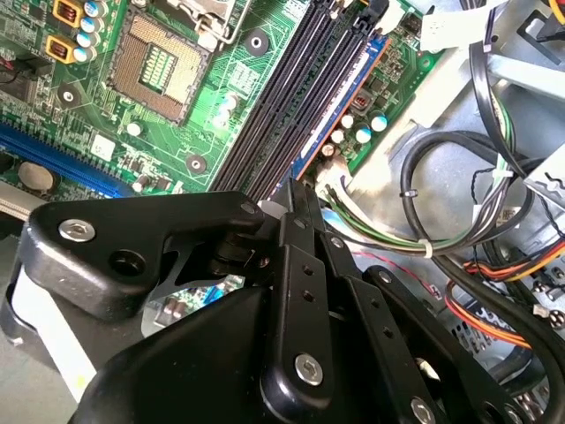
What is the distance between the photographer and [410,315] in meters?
0.103

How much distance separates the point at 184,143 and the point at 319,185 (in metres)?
0.080

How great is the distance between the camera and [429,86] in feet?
0.598

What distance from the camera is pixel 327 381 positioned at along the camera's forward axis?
0.206 ft

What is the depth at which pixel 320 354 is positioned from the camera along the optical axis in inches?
2.65

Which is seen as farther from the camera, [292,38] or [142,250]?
[292,38]

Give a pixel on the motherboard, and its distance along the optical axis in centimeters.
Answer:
[204,98], 18.5 centimeters

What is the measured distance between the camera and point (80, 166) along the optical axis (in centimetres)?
20.6

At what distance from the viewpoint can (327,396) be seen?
60mm

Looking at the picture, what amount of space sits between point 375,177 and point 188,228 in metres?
0.152

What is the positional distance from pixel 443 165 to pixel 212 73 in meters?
0.145

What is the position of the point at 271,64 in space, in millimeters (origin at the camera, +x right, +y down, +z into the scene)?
(-5, -74, 175)

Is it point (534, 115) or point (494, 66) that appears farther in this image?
point (534, 115)

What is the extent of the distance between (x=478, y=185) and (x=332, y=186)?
0.320 feet

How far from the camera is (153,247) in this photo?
0.076 metres

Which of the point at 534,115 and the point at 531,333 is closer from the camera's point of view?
the point at 531,333

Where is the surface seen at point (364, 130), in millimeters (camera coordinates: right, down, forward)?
(43, -42, 181)

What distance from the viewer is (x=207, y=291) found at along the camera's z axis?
255 mm
